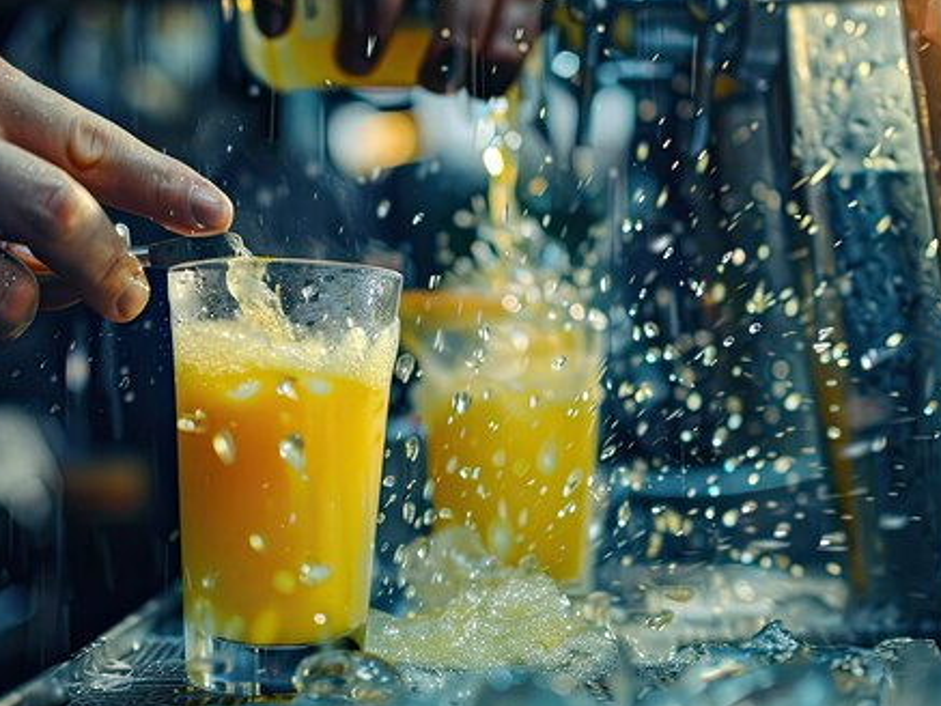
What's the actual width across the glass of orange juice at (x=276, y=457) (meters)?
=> ~0.063 m
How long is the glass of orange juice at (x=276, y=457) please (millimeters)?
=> ~138 mm
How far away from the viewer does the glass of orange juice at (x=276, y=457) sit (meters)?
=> ~0.632 m
